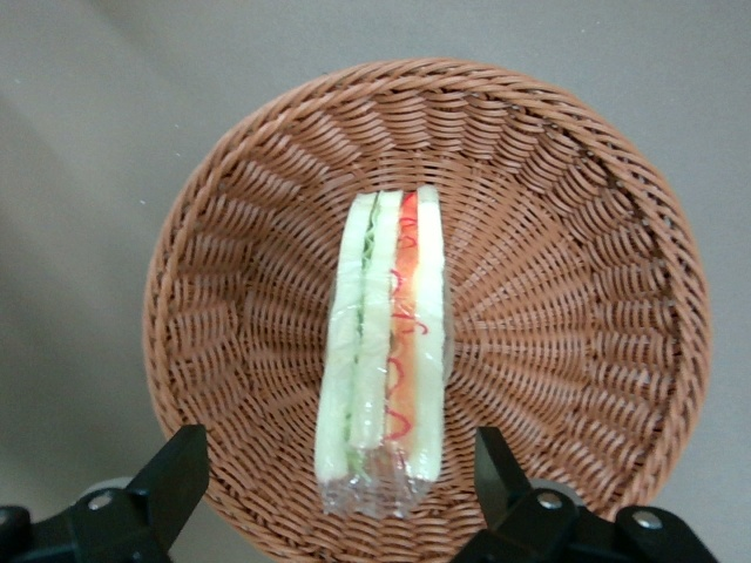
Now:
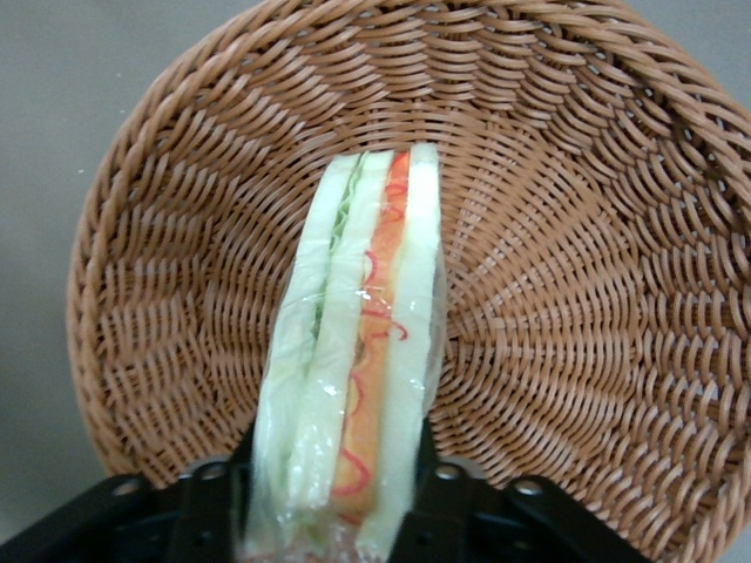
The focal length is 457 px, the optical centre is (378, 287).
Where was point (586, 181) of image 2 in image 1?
[549, 214]
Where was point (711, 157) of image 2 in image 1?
[635, 202]
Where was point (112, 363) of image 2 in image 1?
[176, 357]
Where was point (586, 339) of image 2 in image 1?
[550, 338]
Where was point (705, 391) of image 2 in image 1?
[640, 377]
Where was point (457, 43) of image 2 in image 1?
[448, 114]
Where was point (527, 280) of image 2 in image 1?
[504, 292]
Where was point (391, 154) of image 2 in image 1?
[401, 193]
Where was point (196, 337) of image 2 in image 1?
[237, 337]
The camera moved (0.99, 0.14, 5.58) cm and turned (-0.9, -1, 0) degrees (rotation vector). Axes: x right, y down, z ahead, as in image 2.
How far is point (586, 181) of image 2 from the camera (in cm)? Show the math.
Match in image 1: (549, 214)
Lens distortion: small
With the camera's turn undone = (549, 214) rotated by (0.9, 1, 0) degrees = (559, 206)
Disparity in x = 559 - 586 = -27 px
Pixels from centre = 559 - 378 = 181 px
Depth = (focal length * move right - pixels from centre * move ahead) / disparity = (457 * 0.99 - 181 * 5.58) / (-27) = (452.43 - 1009.98) / (-27) = -557.55 / (-27) = 20.6 cm
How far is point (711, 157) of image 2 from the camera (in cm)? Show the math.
Match in image 1: (635, 202)
Lens distortion: small
With the camera's turn undone = (635, 202) rotated by (0.9, 1, 0) degrees = (646, 194)
Disparity in x = 646 - 711 = -65 px
Pixels from centre = 646 - 378 = 268 px
Depth = (focal length * move right - pixels from centre * move ahead) / disparity = (457 * 0.99 - 268 * 5.58) / (-65) = (452.43 - 1495.44) / (-65) = -1043.01 / (-65) = 16.0 cm
